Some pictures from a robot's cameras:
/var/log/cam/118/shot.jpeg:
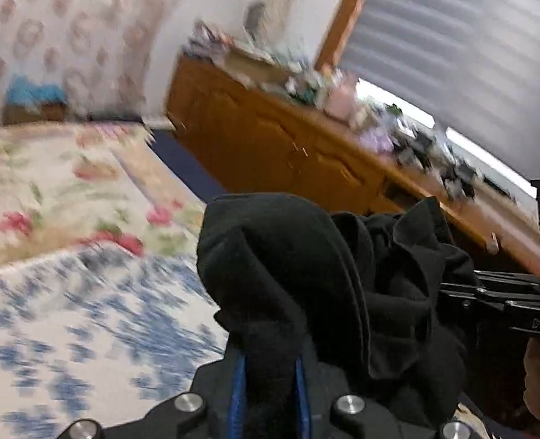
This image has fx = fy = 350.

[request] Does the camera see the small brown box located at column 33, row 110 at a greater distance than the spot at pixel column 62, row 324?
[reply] yes
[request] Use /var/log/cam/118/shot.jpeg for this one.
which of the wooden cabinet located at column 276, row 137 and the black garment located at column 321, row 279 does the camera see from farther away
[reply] the wooden cabinet
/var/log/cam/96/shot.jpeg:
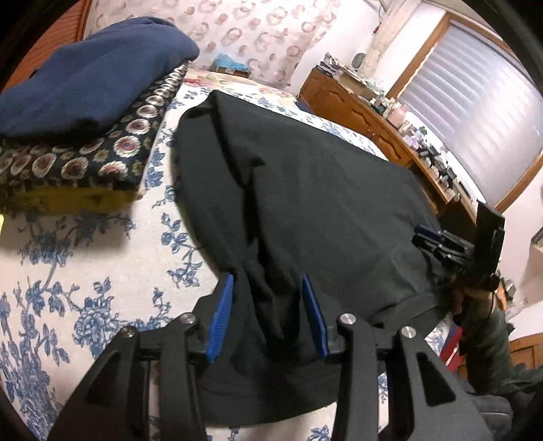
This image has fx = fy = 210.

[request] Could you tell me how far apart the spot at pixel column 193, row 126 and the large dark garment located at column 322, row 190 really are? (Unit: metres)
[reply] 0.15 m
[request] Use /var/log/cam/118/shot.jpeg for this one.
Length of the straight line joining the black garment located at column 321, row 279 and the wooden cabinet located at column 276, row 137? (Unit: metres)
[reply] 1.48 m
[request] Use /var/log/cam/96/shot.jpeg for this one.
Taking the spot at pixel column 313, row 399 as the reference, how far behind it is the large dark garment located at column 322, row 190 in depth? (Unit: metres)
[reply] 0.12 m
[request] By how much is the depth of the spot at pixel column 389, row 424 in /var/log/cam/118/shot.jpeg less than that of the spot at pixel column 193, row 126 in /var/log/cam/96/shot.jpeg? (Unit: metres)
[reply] 0.13 m
